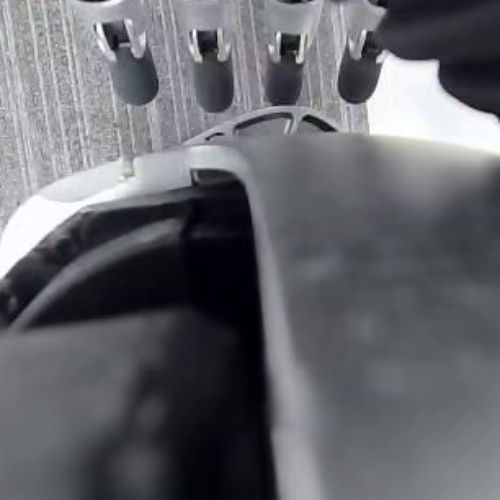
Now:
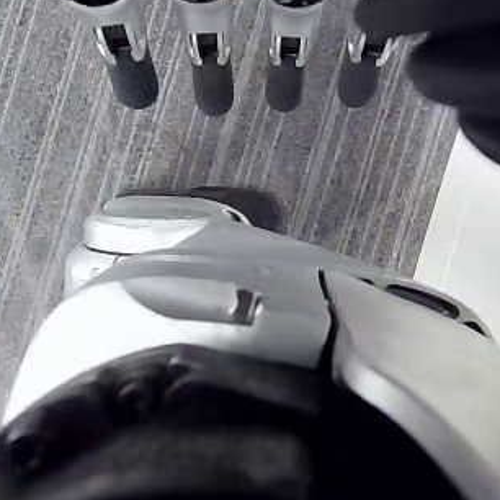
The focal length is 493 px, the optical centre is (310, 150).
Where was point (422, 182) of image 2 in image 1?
hidden
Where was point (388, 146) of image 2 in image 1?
hidden
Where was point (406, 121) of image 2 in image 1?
hidden
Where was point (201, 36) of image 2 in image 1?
on the gripper
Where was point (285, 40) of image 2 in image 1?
on the gripper
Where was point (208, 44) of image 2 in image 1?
on the gripper
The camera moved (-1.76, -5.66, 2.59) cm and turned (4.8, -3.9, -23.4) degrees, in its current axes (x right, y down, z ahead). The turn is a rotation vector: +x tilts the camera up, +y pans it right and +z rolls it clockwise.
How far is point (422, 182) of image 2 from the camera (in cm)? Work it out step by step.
Same point in image 1: hidden, so can't triangulate
Depth ≈ 56.5 cm
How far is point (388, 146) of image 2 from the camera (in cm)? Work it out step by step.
Same point in image 1: hidden, so can't triangulate
Depth ≈ 56.0 cm
